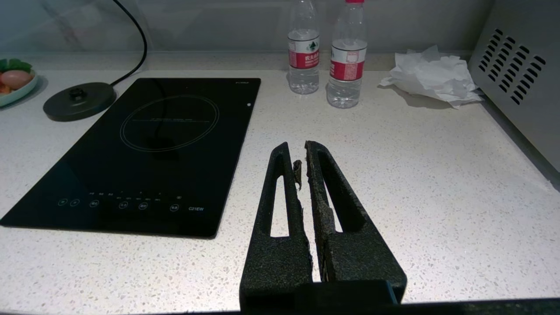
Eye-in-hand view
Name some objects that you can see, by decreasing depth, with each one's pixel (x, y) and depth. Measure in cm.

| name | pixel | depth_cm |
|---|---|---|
| crumpled white tissue | [444, 77] | 55.9 |
| clear plastic water bottle | [303, 34] | 53.1 |
| clear plastic water bottle | [349, 44] | 48.5 |
| gray metal appliance | [515, 61] | 46.8 |
| black induction cooktop | [162, 159] | 46.7 |

